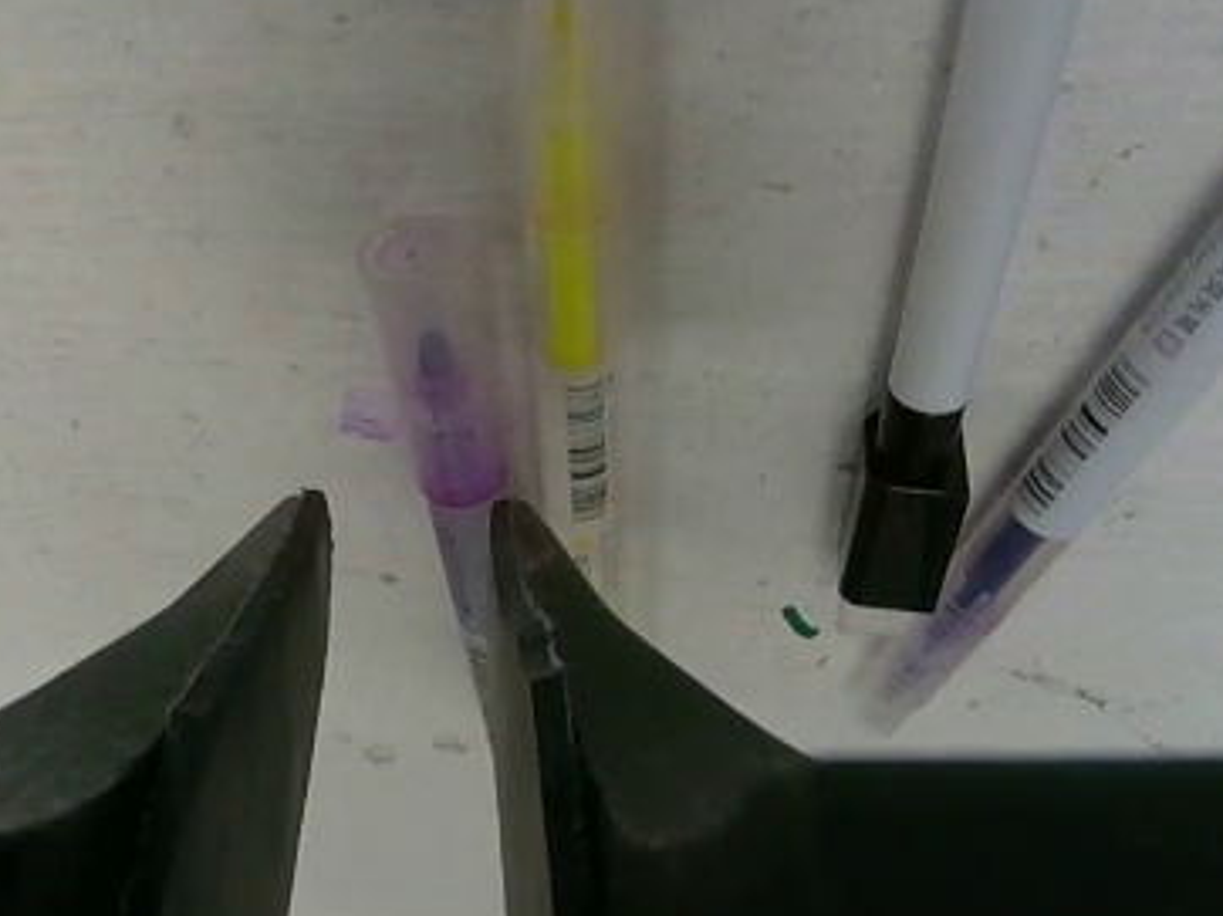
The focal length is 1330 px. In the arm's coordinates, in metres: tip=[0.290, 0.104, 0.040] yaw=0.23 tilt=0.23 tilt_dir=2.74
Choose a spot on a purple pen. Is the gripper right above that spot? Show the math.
Purple pen: pixel (427, 278)
Where the gripper would land: (449, 381)
Offset right in the picture ~ -0.003 m
Offset up in the picture ~ 0.013 m
Picture right, in the arm's axes = (cos(yaw), sin(yaw)) = (cos(0.23), sin(0.23)) = (0.974, 0.228)
Picture up, in the arm's axes = (-sin(yaw), cos(yaw)) = (-0.228, 0.974)
Move = offset right * picture right + offset up * picture up = -0.003 * (0.974, 0.228) + 0.013 * (-0.228, 0.974) = (-0.006, 0.012) m
Goal = tip + move = (0.290, 0.104) + (-0.006, 0.012) = (0.284, 0.116) m
Length of the move = sqrt((-0.006)**2 + 0.012**2) = 0.013 m
Lined up (within 0.02 m)? 0.013 < 0.02, so yes
